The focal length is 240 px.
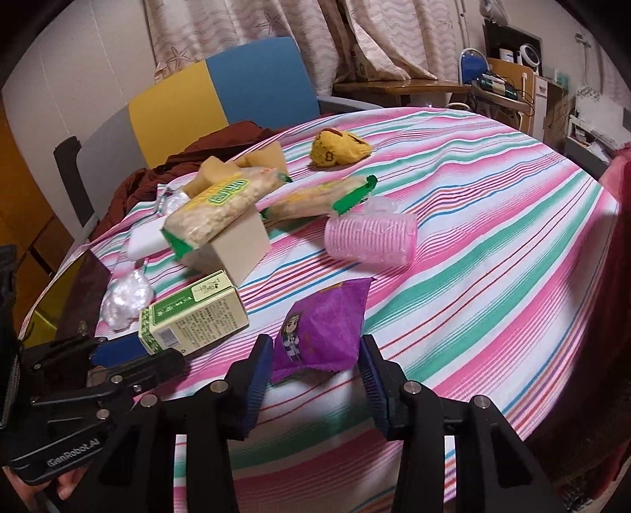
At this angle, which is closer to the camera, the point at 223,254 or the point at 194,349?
the point at 194,349

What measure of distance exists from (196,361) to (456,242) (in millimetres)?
215

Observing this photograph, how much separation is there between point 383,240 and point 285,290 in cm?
7.9

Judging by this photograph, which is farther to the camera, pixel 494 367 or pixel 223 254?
pixel 223 254

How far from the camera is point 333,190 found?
176mm

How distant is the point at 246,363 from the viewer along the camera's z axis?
0.093 meters

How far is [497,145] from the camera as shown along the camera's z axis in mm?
282

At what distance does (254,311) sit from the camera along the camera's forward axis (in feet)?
0.562

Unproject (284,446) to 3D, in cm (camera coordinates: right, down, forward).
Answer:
(-1.6, 8.9, 10.4)

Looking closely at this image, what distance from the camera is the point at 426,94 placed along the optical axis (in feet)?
2.404

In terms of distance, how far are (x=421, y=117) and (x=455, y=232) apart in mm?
383

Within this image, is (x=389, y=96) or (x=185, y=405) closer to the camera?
(x=185, y=405)

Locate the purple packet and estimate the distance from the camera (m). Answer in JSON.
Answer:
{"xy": [323, 326], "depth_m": 0.107}

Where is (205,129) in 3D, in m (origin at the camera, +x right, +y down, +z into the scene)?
(-0.421, -0.569, 0.748)

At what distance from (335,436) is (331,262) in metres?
0.124

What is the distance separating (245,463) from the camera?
0.326 ft

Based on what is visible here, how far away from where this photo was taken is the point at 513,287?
12.8 cm

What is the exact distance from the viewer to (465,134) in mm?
321
